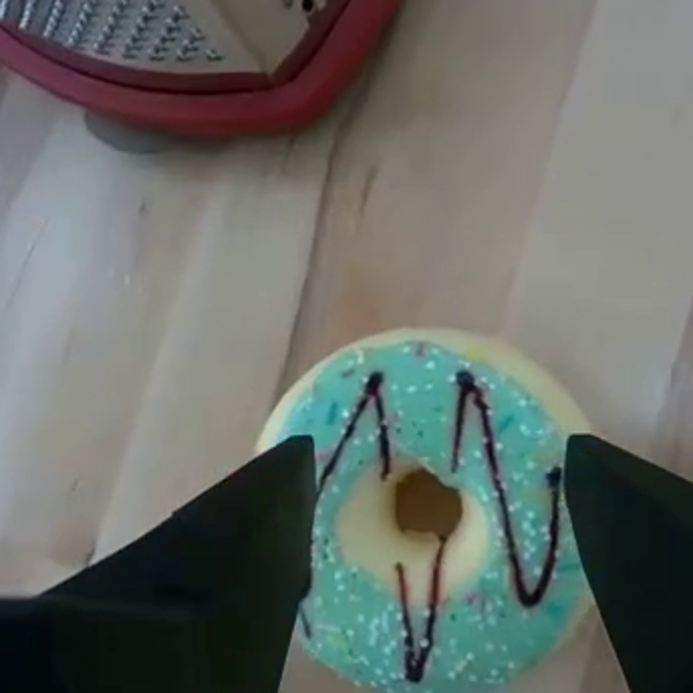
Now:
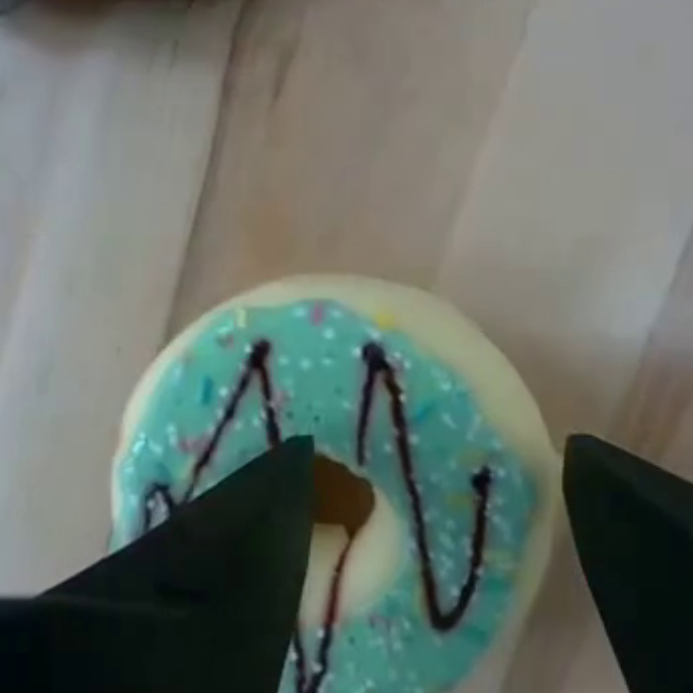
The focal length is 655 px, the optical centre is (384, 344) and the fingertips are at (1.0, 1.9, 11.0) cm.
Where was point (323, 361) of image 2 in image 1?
[425, 386]
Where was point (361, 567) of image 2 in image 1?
[458, 555]
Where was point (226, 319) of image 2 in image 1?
[347, 358]
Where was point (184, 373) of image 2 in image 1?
[314, 400]
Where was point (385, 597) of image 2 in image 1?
[480, 578]
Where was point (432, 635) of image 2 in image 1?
[520, 611]
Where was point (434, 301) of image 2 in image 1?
[502, 347]
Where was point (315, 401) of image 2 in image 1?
[419, 419]
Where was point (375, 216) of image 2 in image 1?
[449, 286]
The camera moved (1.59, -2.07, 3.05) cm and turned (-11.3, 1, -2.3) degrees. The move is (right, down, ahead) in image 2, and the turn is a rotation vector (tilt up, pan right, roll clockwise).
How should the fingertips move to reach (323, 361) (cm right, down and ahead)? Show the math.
In image 1: (425, 386)
Lens distortion: small
With the camera's turn undone = (425, 386) rotated by (11.3, -1, 2.3) degrees = (415, 258)
Disparity in y = 258 - 361 = -103 px
Pixels from centre = 258 - 344 = -86 px
Depth = (focal length * move down - pixels from centre * move ahead) / disparity = (655 * (-2.07) - (-86) * 3.05) / (-103) = (-1355.85 - (-262.3)) / (-103) = -1093.55 / (-103) = 10.6 cm
Right of the camera = (x - centre x) * depth / focal length = (323 - 384) * 10.6 / 655 = -1.0 cm
Down from the camera = (y - centre y) * depth / focal length = (361 - 344) * 10.6 / 655 = 0.3 cm
Offset = (right, down, depth) - fingertips = (-1.0, 0.3, 10.6) - (1.0, 1.9, 11.0) = (-2.0, -1.6, -0.4) cm
Is that point where the fingertips would close? maybe
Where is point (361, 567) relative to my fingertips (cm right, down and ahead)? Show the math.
In image 1: (458, 555)
Lens distortion: small
With the camera's turn undone = (458, 555) rotated by (11.3, -1, 2.3) degrees = (438, 421)
Disparity in y = 421 - 567 = -146 px
Pixels from centre = 421 - 344 = 77 px
Depth = (focal length * move down - pixels from centre * move ahead) / disparity = (655 * (-2.07) - 77 * 3.05) / (-146) = (-1355.85 - 234.85) / (-146) = -1590.7 / (-146) = 10.9 cm
Right of the camera = (x - centre x) * depth / focal length = (361 - 384) * 10.9 / 655 = -0.4 cm
Down from the camera = (y - centre y) * depth / focal length = (567 - 344) * 10.9 / 655 = 3.7 cm
Offset = (right, down, depth) - fingertips = (-0.4, 3.7, 10.9) - (1.0, 1.9, 11.0) = (-1.4, 1.8, -0.1) cm
Is that point where the fingertips would close? maybe
